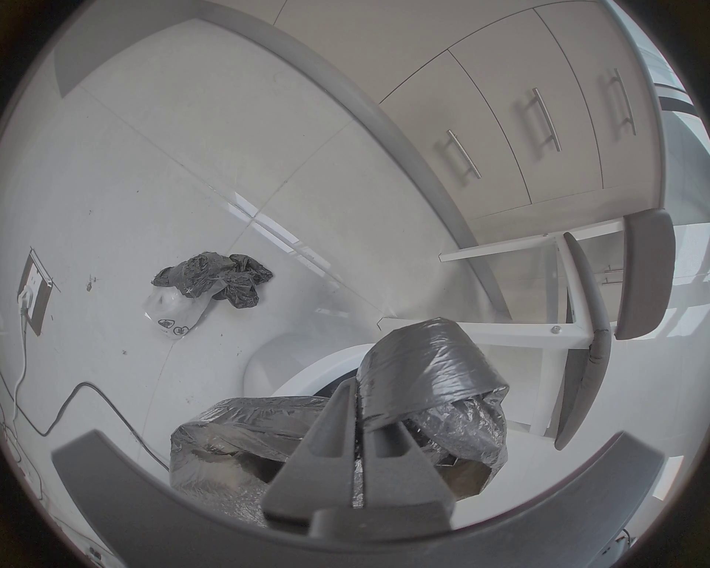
Q: Which is closest to the camera between the spot at <294, 260> and the spot at <504, 258>?
A: Closer: the spot at <294, 260>
Q: Depth reading at the spot at <530, 312> (centimeters)?
A: Estimated at 78 cm.
Q: Need the camera-distance difference: the spot at <523, 319> minus the spot at <439, 199>. (Unit: centimeters)
A: Estimated 26 cm.
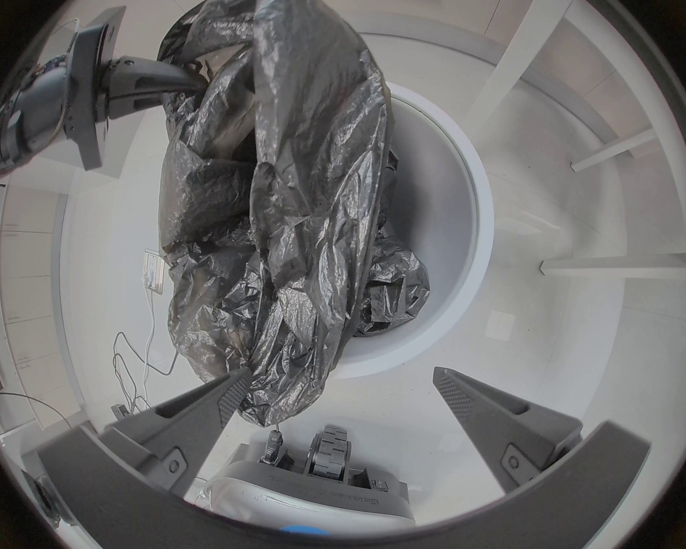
Q: Which is closest to the camera between the spot at <294, 258> and the spot at <422, 326>?
A: Closer: the spot at <294, 258>
Q: Depth reading at the spot at <393, 409> (centimeters)?
A: Estimated at 37 cm.
Q: Need the camera-distance difference: the spot at <320, 449> minus the spot at <288, 216>. (Unit: centimeters)
A: Estimated 19 cm.
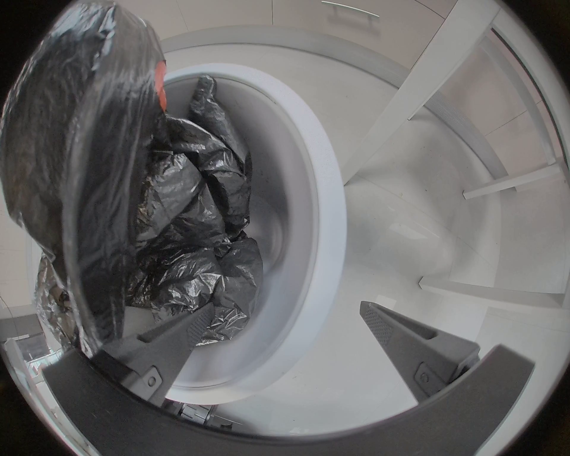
Q: Which is closest to the camera between the spot at <329, 354> and the spot at <401, 113>?
A: Closer: the spot at <401, 113>
Q: Depth reading at the spot at <341, 223> (centimeters)?
A: Estimated at 6 cm.
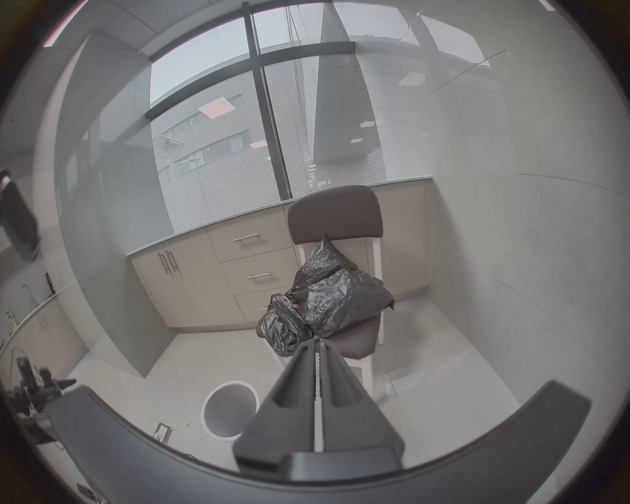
Q: Which is closest to the camera between the spot at <431, 392> and the spot at <453, 178>?
A: Closer: the spot at <431, 392>
Q: Depth reading at the spot at <199, 261> (centimeters)?
A: Estimated at 89 cm.
